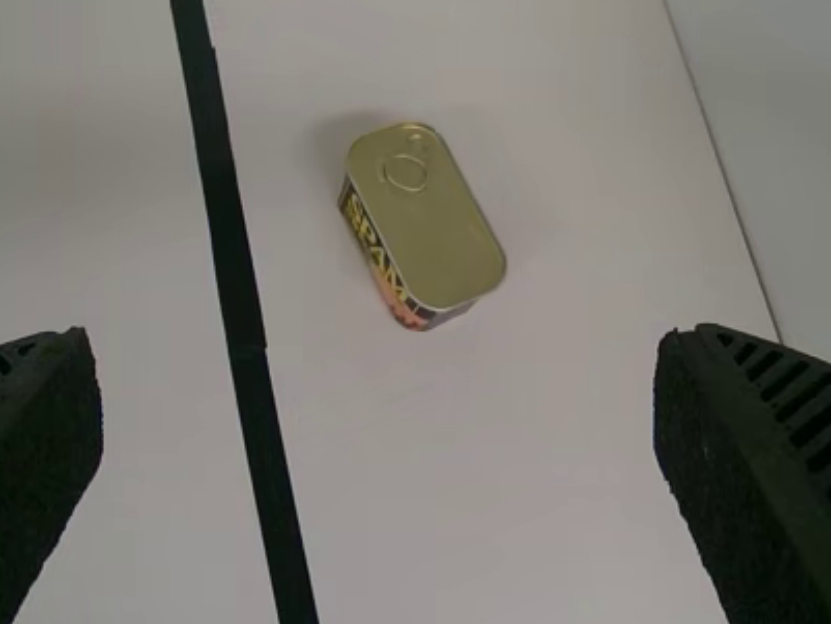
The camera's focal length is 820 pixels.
Can you tell whether the can seen at (432, 251) is broader than 0.03 metres? (yes/no) -> Yes.
Let me know the length of the can seen at (432, 251). Use a full sentence. -> Taking its longest dimension, the can seen at (432, 251) measures about 0.104 metres.
